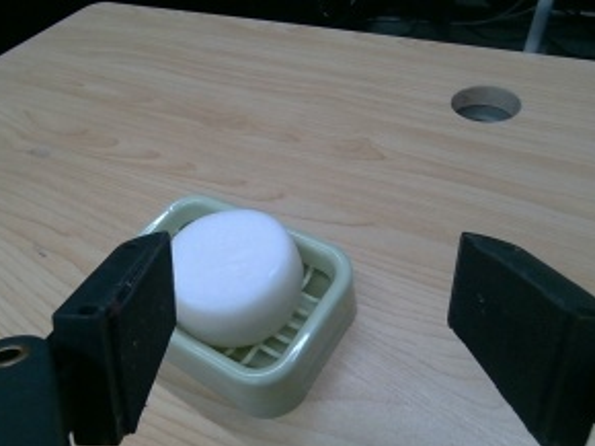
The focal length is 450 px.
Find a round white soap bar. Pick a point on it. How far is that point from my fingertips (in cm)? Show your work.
Where the fingertips would meet: pixel (311, 272), depth ≈ 11.2 cm
Round white soap bar: pixel (239, 272), depth ≈ 19.9 cm
Ahead = object depth − fingertip depth = 19.9 − 11.2 = 8.7 cm
Right of the fingertips ≈ -2.5 cm
Down from the fingertips ≈ 0.5 cm
Distance = √(ahead² + right² + down²) = √(8.7² + (-2.5)² + 0.5²) = 9.1 cm
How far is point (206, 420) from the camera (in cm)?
21.0
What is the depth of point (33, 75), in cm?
49.0
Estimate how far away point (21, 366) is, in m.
0.06
